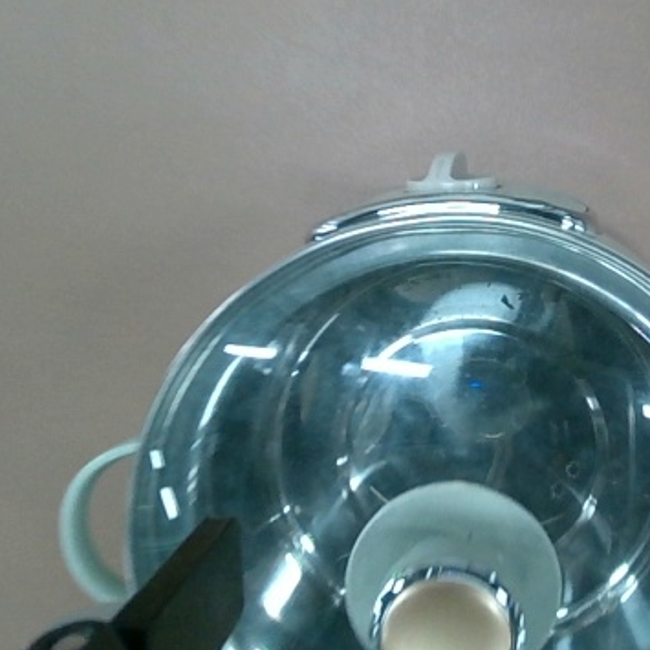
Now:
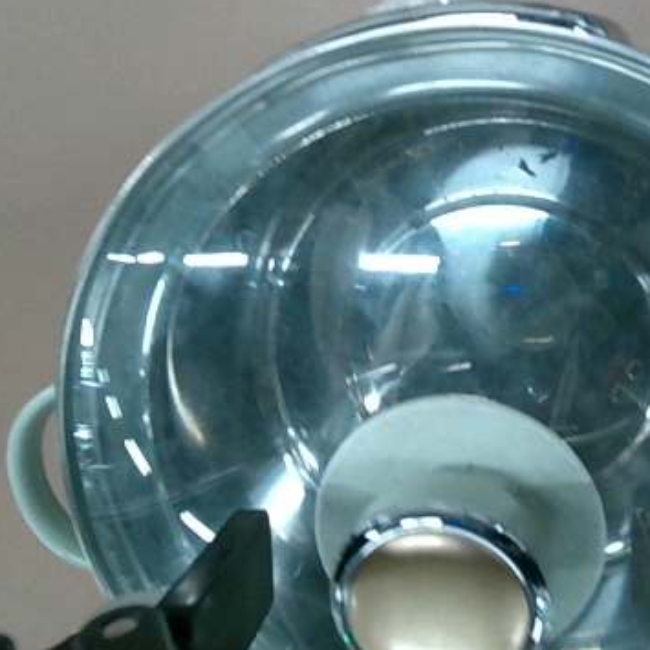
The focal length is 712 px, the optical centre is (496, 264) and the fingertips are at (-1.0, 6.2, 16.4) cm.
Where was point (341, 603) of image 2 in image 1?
[377, 632]
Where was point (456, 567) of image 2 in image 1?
[463, 608]
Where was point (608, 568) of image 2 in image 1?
[557, 629]
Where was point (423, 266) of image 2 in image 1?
[415, 371]
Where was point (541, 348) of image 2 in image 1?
[501, 445]
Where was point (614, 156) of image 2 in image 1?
[580, 305]
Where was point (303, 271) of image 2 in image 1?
[315, 367]
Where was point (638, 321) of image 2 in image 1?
[580, 430]
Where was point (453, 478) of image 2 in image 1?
[459, 543]
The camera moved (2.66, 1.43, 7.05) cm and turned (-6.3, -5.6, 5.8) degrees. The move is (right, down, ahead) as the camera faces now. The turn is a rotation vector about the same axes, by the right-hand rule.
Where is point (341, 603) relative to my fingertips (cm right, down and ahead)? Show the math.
Match in image 1: (377, 632)
Lens distortion: small
Corrected for the turn = (377, 632) rotated by (6.3, 5.6, -5.8) degrees = (483, 541)
Disparity in x = 483 - 341 = 142 px
Pixels from centre = 483 - 496 = -13 px
Depth = (focal length · move right - pixels from centre · move ahead) / disparity = (712 · 2.66 - (-13) · 7.05) / 142 = (1893.92 - (-91.65)) / 142 = 1985.57 / 142 = 14.0 cm
Right of the camera = (x - centre x) · depth / focal length = (341 - 496) · 14.0 / 712 = -3.0 cm
Down from the camera = (y - centre y) · depth / focal length = (603 - 264) · 14.0 / 712 = 6.7 cm
Offset = (right, down, depth) - fingertips = (-3.0, 6.7, 14.0) - (-1.0, 6.2, 16.4) = (-2.0, 0.5, -2.4) cm
Is that point where the fingertips would close? maybe
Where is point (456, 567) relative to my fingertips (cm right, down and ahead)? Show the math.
Match in image 1: (463, 608)
Lens distortion: small
Corrected for the turn = (463, 608) rotated by (6.3, 5.6, -5.8) degrees = (562, 515)
Disparity in x = 562 - 456 = 106 px
Pixels from centre = 562 - 496 = 66 px
Depth = (focal length · move right - pixels from centre · move ahead) / disparity = (712 · 2.66 - 66 · 7.05) / 106 = (1893.92 - 465.3) / 106 = 1428.62 / 106 = 13.5 cm
Right of the camera = (x - centre x) · depth / focal length = (456 - 496) · 13.5 / 712 = -0.8 cm
Down from the camera = (y - centre y) · depth / focal length = (567 - 264) · 13.5 / 712 = 5.7 cm
Offset = (right, down, depth) - fingertips = (-0.8, 5.7, 13.5) - (-1.0, 6.2, 16.4) = (0.2, -0.5, -2.9) cm
Is that point where the fingertips would close? maybe
